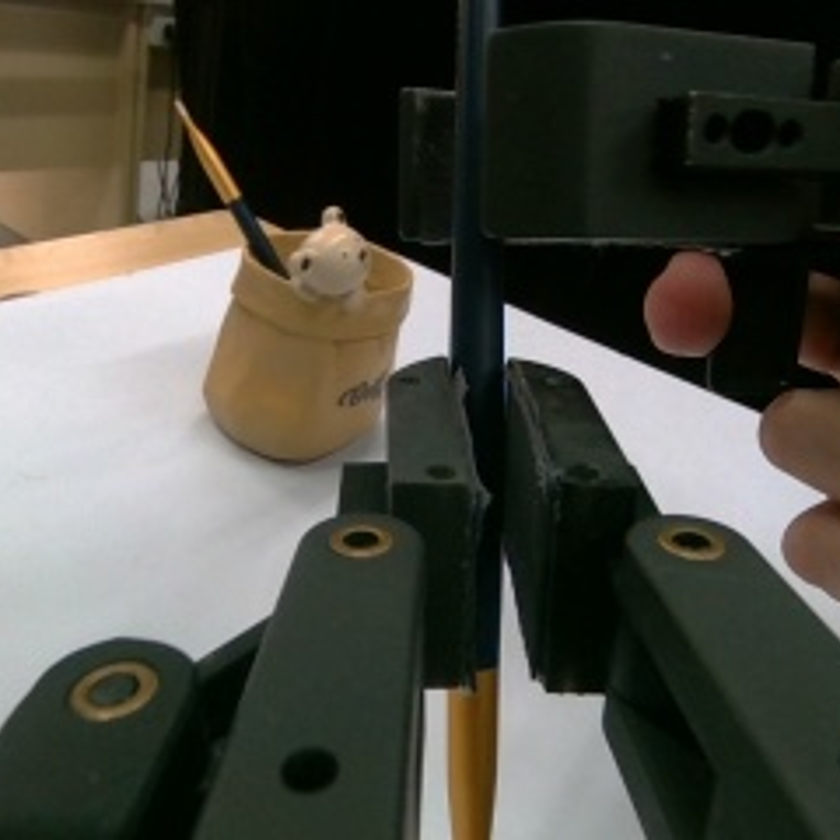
Do you know how wide the small figurine is? Answer in a sentence. The physical width of the small figurine comes out to 2.5cm.
the small figurine vs the dark-blue brush, which is further away
Answer in a sentence. Given the small figurine and the dark-blue brush, the farther one from the lens is the small figurine.
